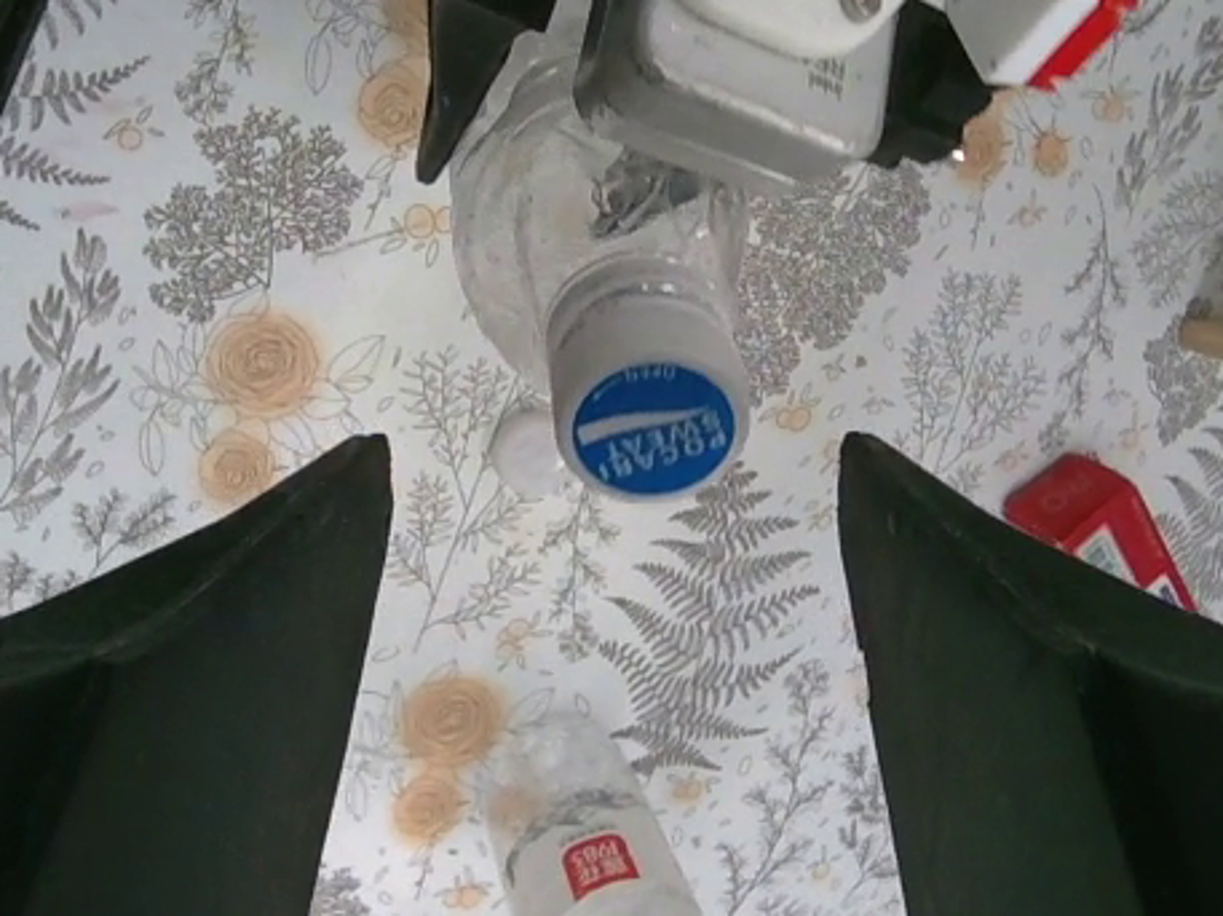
would the red box located at (1082, 510) travel farther from the camera or closer to it on its way to the pale whitish cap located at (648, 370)?
Options: farther | closer
Answer: closer
As the camera sees it, how much left or right, up or down, and forward or back does the red-and-white label located at (600, 861) need to travel to get to the red box located at (1082, 510)?
Options: right 21.7 cm, then down 10.4 cm, then forward 10.9 cm | left 21.7 cm, then up 10.4 cm, then forward 10.9 cm | right 21.7 cm, then up 10.4 cm, then forward 10.9 cm | left 21.7 cm, then down 10.4 cm, then forward 10.9 cm
Answer: right 21.7 cm, then up 10.4 cm, then forward 10.9 cm
With the gripper camera view in mind, would the pale whitish cap located at (648, 370) be wider than 7 cm?
Options: No | Yes
Answer: No
Which way must the red box located at (1082, 510) move to reach the pale whitish cap located at (648, 370), left or right?
Options: left | right
Answer: left
To be placed on the red box located at (1082, 510), does the pale whitish cap located at (648, 370) have to go down or up in the frame?
Options: up | down
Answer: down
